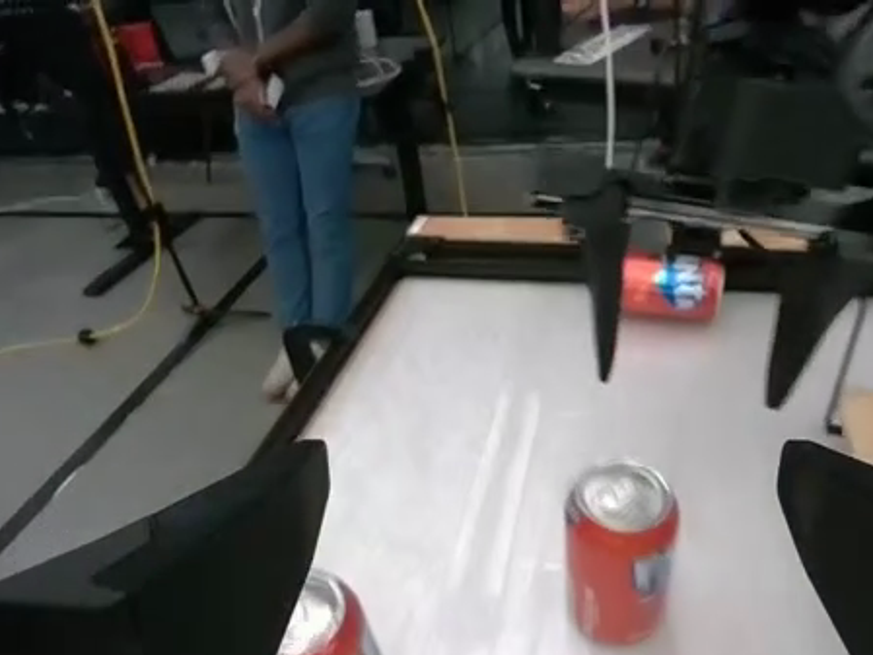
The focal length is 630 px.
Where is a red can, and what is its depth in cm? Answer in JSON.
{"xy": [671, 288], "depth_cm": 64.3}
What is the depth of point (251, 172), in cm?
178.4
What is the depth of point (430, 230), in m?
0.873
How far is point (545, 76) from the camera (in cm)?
102.1
